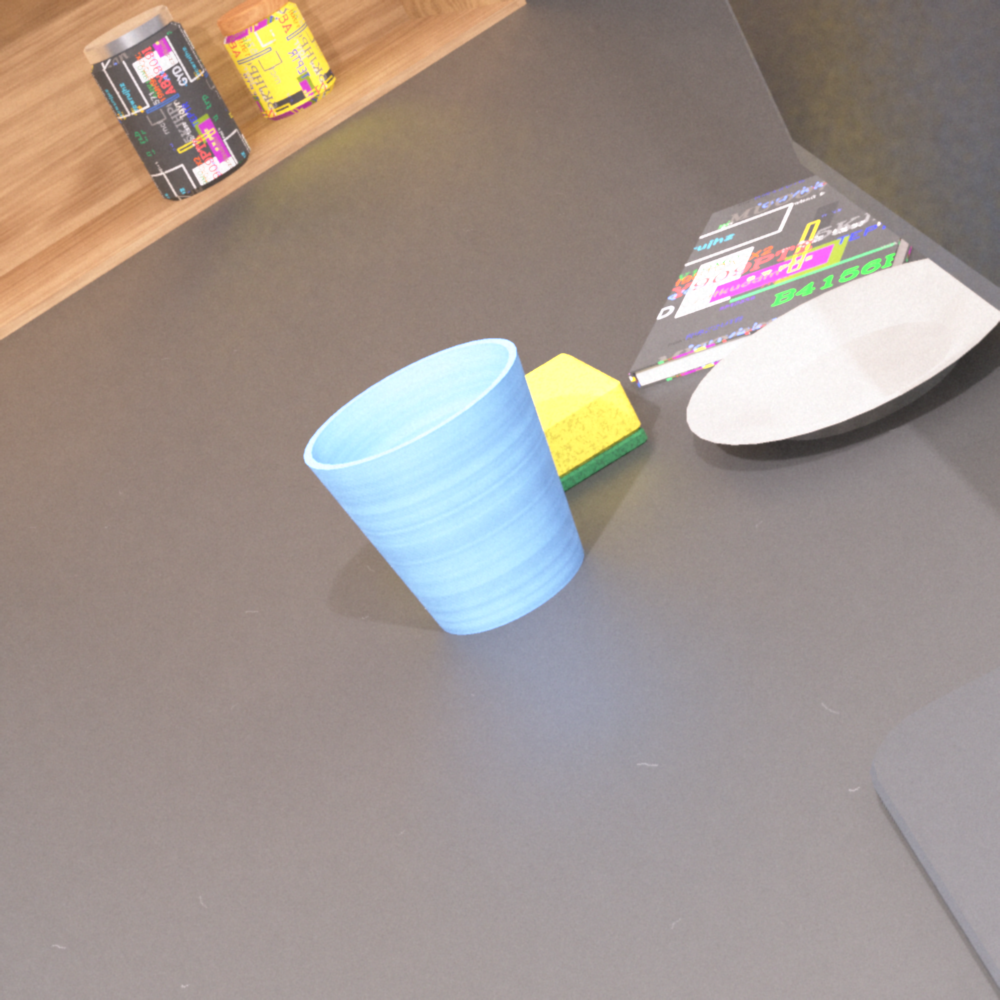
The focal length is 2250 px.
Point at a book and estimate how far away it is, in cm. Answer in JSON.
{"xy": [761, 273], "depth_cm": 104.3}
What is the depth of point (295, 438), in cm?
120.0
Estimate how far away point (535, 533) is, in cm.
85.2
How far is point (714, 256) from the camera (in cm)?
109.7
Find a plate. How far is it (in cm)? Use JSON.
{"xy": [842, 358], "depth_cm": 92.1}
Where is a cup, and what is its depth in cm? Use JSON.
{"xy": [455, 485], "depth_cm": 83.0}
